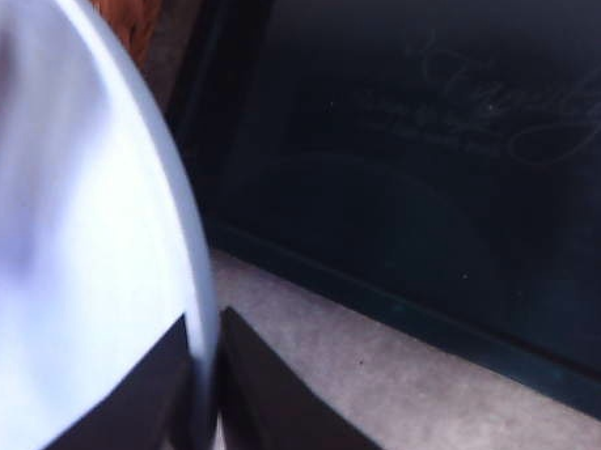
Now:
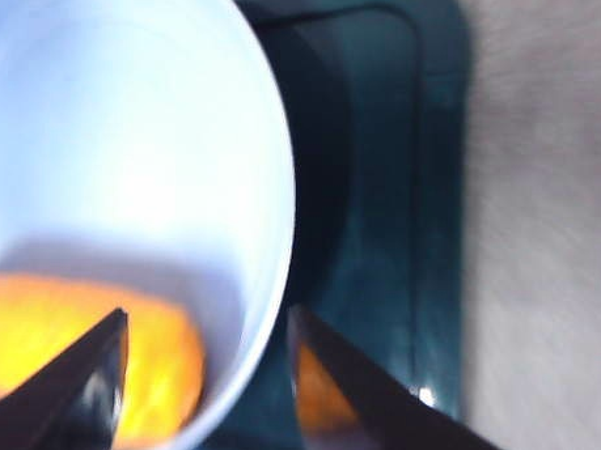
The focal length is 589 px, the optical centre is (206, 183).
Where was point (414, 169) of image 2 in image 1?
out of view
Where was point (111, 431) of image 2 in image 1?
on the gripper
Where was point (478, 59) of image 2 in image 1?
out of view
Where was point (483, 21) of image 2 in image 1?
out of view
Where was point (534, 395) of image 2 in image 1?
out of view
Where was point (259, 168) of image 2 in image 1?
out of view
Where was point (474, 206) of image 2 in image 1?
out of view
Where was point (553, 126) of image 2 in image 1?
out of view
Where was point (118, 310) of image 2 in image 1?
on the gripper
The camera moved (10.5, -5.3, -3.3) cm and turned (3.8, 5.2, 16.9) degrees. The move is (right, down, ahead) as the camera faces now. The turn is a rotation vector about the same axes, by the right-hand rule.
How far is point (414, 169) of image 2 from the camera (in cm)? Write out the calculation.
Same point in image 1: out of view, so can't triangulate
Estimated depth ~ 17.2 cm
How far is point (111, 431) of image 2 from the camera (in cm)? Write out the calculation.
Same point in image 1: it moves with the camera, so can't triangulate
Estimated depth ~ 10.8 cm
